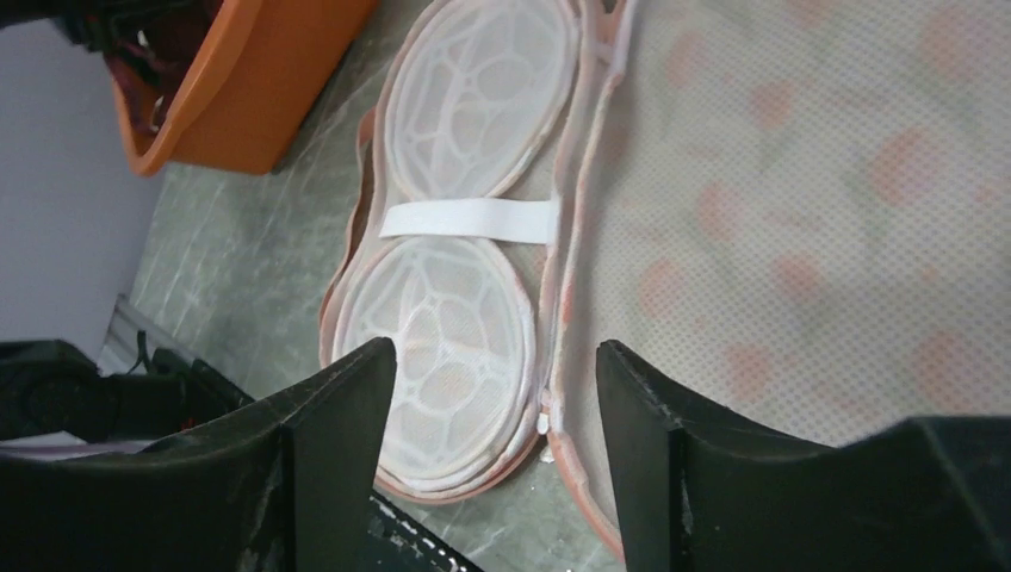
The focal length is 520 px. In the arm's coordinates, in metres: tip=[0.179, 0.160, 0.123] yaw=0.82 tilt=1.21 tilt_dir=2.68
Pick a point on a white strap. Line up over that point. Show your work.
White strap: pixel (500, 219)
Where the gripper would land: (656, 372)
Error right in the image ≈ -0.071 m
Error up in the image ≈ 0.082 m
Image right, in the arm's axes = (cos(yaw), sin(yaw)) = (cos(0.82), sin(0.82)) = (0.682, 0.731)
Image up, in the arm's axes = (-sin(yaw), cos(yaw)) = (-0.731, 0.682)
Move = error right × image right + error up × image up = -0.071 × (0.682, 0.731) + 0.082 × (-0.731, 0.682) = (-0.108, 0.004) m
Target = tip + move = (0.179, 0.160) + (-0.108, 0.004) = (0.071, 0.164) m
Length of the move = √((-0.108)² + 0.004²) = 0.108 m
Lined up already (within 0.02 m)? 0.108 ≥ 0.02, so no
